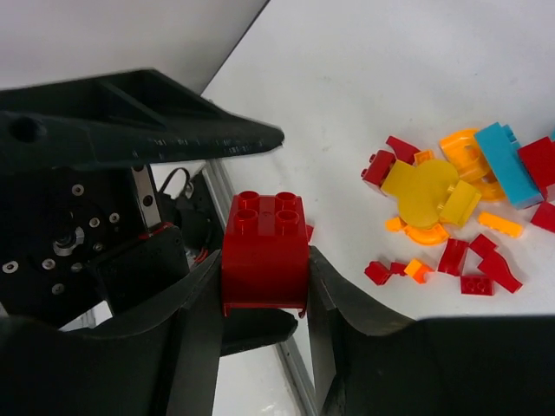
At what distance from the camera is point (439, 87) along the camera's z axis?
0.339 m

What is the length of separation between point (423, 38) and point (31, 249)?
38.8 cm

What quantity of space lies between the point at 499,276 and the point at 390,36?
277mm

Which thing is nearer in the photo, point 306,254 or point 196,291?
point 196,291

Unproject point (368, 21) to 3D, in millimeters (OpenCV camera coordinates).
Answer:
(107, -226, 406)

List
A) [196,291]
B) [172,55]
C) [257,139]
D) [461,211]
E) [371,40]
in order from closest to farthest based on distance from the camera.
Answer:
[196,291] < [257,139] < [461,211] < [371,40] < [172,55]

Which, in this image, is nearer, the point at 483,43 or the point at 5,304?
the point at 5,304

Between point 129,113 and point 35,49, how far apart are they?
21.64 inches

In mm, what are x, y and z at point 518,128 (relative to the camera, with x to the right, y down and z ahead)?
(205, -70, 290)

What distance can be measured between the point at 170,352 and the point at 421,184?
279 mm

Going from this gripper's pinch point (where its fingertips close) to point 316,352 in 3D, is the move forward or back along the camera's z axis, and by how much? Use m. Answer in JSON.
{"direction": "back", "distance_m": 0.045}

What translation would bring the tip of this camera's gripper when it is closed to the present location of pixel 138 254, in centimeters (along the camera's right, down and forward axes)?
(-6.8, 0.3, 2.7)

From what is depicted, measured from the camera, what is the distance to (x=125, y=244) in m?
0.176

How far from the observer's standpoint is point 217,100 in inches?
23.43

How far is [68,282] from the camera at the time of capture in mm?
160

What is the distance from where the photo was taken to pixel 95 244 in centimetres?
16.6

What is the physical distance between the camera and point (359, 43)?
1.346ft

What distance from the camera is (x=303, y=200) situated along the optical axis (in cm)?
43.5

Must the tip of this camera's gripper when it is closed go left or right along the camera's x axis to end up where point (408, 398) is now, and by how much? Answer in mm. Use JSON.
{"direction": "right", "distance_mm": 20}

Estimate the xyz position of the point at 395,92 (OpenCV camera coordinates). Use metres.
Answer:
(0.126, -0.129, 0.371)

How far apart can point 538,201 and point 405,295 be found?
0.459 feet

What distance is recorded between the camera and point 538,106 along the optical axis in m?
0.282

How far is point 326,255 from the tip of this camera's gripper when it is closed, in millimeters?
262

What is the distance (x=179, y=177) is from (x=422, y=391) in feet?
2.060

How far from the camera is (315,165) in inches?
16.97

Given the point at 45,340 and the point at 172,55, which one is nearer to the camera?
the point at 45,340

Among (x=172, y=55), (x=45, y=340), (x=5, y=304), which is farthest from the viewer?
(x=172, y=55)
